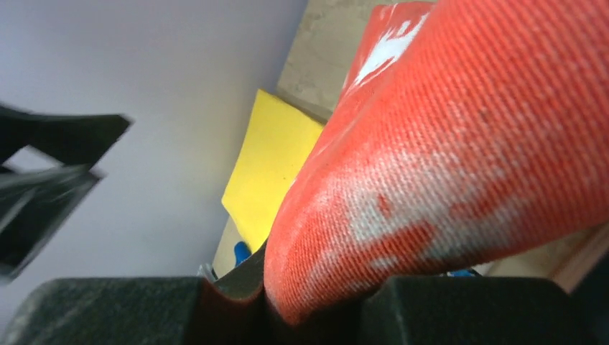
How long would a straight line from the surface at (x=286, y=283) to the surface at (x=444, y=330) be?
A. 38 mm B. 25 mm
A

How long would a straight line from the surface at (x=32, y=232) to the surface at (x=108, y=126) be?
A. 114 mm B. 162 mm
A

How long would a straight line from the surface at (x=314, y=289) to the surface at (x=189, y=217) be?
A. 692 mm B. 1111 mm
A

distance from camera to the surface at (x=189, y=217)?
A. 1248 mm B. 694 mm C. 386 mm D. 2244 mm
B

